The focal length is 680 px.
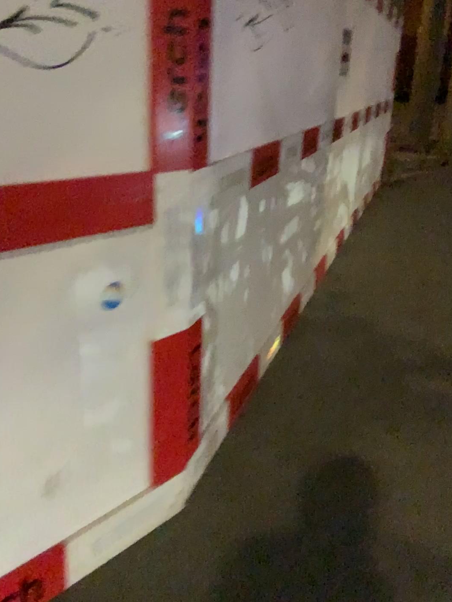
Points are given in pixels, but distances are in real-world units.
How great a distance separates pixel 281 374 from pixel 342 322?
0.87 metres

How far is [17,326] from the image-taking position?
166 centimetres

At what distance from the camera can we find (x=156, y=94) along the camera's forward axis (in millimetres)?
1816

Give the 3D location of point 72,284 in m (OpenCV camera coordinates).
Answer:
(-0.40, -0.04, 1.76)

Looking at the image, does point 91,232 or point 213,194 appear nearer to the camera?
point 91,232

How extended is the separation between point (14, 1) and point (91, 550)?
4.86ft

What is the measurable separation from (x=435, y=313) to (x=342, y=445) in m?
1.84

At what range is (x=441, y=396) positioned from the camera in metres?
3.22

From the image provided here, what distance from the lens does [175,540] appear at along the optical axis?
85.0 inches

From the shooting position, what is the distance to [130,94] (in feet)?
5.73

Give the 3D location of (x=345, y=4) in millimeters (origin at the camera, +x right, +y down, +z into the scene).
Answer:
(795, -1970, 4440)

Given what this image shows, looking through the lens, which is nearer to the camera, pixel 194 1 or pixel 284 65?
pixel 194 1

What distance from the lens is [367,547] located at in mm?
2162

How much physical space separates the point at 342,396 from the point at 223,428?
2.31 feet

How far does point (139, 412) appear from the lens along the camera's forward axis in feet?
6.80

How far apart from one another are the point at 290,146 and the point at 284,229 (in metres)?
0.42

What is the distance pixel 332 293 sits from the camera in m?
4.61

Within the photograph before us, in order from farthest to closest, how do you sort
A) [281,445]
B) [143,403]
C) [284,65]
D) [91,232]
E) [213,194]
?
[284,65] > [281,445] > [213,194] > [143,403] > [91,232]

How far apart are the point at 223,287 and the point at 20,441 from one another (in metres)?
0.99

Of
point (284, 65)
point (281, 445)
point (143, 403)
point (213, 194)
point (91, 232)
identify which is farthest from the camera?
point (284, 65)

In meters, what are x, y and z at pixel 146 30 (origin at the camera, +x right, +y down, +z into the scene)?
(-0.21, -0.70, 1.73)

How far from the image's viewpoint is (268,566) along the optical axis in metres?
2.06

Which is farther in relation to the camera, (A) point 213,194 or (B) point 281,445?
(B) point 281,445
